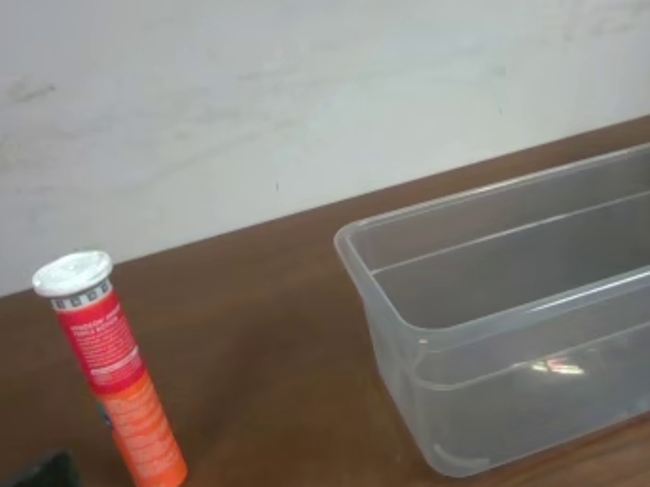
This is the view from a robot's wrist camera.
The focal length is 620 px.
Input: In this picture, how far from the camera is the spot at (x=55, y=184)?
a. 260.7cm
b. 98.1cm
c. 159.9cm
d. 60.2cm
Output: d
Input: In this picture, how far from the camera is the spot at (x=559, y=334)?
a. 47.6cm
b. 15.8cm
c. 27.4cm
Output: c
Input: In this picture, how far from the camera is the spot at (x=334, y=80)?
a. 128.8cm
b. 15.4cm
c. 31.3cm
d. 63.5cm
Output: d
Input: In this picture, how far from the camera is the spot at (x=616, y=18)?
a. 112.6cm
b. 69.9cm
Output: b
